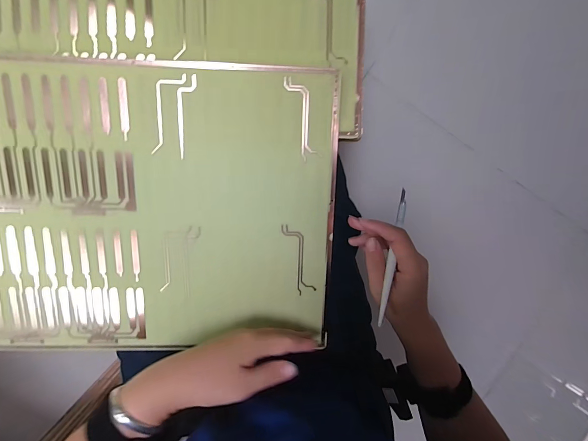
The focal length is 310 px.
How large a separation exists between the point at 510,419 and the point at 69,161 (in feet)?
5.487

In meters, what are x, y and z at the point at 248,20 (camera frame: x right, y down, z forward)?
(-0.049, -0.216, 0.329)

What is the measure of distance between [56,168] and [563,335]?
1.698 meters

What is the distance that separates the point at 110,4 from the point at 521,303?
162.5cm

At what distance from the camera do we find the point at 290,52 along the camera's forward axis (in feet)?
1.100

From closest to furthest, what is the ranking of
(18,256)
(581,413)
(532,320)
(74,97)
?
(74,97)
(18,256)
(581,413)
(532,320)

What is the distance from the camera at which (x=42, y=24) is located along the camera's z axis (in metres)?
0.317

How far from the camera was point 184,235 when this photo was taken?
35.8 centimetres

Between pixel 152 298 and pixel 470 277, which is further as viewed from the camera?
pixel 470 277

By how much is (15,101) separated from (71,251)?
0.543ft

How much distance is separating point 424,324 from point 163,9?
44.5 centimetres

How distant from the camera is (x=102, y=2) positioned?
31.7cm

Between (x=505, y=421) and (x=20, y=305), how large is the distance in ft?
5.372

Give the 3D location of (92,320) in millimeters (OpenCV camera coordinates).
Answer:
(-242, 120, 366)

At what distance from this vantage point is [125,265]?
1.160ft

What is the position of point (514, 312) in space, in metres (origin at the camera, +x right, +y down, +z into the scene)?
(0.958, 0.402, 1.328)

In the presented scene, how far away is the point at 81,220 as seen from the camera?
0.343 metres

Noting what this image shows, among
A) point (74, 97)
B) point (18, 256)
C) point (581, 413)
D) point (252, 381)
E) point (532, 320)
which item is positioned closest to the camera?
point (252, 381)

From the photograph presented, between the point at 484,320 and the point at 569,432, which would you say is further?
the point at 484,320

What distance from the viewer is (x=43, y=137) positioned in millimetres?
323

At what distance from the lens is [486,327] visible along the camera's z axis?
4.537 feet

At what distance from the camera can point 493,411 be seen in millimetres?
1293
